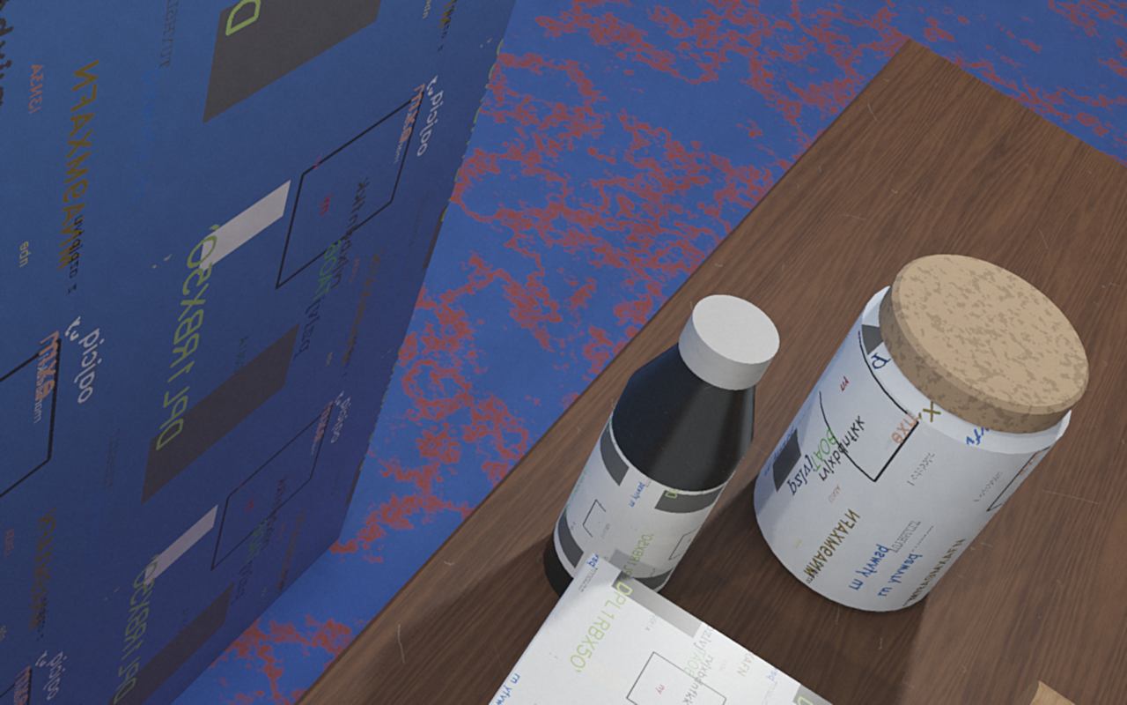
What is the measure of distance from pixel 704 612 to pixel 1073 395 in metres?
0.161

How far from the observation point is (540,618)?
21.52 inches

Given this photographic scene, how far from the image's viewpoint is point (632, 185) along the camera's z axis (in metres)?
2.136

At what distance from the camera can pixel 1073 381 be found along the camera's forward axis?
52.6 centimetres

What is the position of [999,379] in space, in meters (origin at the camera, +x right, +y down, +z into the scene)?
(0.153, 0.009, 0.514)

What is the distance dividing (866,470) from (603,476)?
103 mm

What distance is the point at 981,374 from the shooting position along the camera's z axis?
1.681ft

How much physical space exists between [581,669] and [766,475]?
0.169 metres

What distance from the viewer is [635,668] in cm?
47.0

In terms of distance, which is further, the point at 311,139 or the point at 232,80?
the point at 311,139

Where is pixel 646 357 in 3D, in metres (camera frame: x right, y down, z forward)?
(0.037, 0.002, 0.659)

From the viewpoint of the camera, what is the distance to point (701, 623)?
490 millimetres

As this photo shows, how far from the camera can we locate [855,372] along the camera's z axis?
0.540 meters

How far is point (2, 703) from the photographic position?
1020mm

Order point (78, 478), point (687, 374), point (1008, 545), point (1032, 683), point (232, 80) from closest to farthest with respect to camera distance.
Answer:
point (687, 374) < point (1032, 683) < point (1008, 545) < point (232, 80) < point (78, 478)

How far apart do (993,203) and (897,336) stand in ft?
1.126

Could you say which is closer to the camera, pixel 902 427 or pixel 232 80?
pixel 902 427
